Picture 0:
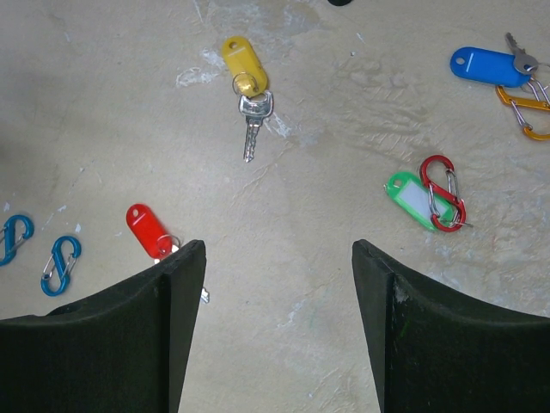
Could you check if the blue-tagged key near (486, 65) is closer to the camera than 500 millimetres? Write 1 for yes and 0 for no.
1
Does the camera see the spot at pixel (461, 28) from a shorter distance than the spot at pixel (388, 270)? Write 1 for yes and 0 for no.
0
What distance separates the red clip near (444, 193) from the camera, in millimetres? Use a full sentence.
Relative to the camera, the red clip near (444, 193) sits at a depth of 220 millimetres.
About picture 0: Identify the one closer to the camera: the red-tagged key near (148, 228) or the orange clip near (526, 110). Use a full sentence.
Out of the red-tagged key near (148, 228) and the orange clip near (526, 110), closest to the camera is the orange clip.
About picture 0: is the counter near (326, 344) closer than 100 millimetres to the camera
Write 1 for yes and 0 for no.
0
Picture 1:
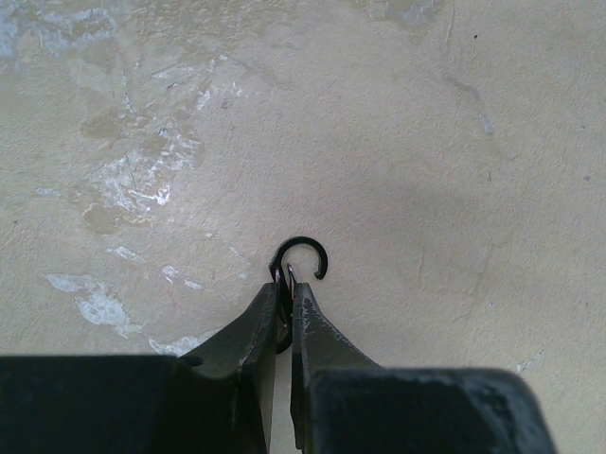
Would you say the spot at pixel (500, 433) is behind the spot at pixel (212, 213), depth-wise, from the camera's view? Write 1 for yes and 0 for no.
0
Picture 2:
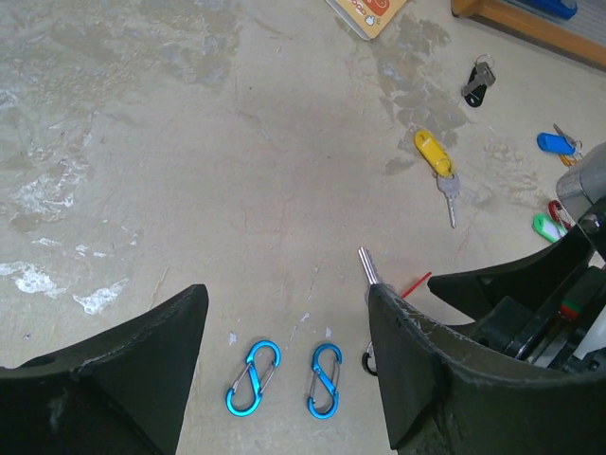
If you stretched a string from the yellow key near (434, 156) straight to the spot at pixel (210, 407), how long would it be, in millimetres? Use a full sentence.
In the real scene, the yellow key near (434, 156) and the spot at pixel (210, 407) are separated by 269 millimetres, point to point.
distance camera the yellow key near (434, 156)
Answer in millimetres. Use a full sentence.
From the lens, the yellow key near (434, 156) is about 329 millimetres away.
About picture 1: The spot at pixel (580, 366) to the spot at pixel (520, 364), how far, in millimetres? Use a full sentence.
The straight-line distance between the spot at pixel (580, 366) and the spot at pixel (520, 364) is 29 millimetres.
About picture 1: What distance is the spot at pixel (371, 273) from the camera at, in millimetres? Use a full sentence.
The camera depth at the spot at pixel (371, 273) is 157 millimetres.
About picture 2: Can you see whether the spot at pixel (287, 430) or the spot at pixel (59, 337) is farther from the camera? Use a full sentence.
Between the spot at pixel (287, 430) and the spot at pixel (59, 337), the one lying at greater depth is the spot at pixel (287, 430).
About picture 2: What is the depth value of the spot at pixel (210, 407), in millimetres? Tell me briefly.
The depth of the spot at pixel (210, 407) is 240 millimetres.
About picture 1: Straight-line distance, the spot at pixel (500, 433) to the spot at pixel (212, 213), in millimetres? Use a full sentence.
The Euclidean distance from the spot at pixel (500, 433) to the spot at pixel (212, 213) measures 136 millimetres.
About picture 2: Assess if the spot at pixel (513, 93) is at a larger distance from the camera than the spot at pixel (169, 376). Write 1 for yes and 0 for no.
1
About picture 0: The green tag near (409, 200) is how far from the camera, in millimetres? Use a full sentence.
The green tag near (409, 200) lies at roughly 227 millimetres from the camera.
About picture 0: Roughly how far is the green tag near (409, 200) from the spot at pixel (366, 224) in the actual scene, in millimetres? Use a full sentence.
A string stretched from the green tag near (409, 200) to the spot at pixel (366, 224) would measure 33 millimetres.
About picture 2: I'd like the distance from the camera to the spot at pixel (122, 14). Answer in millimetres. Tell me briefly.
The depth of the spot at pixel (122, 14) is 257 millimetres.
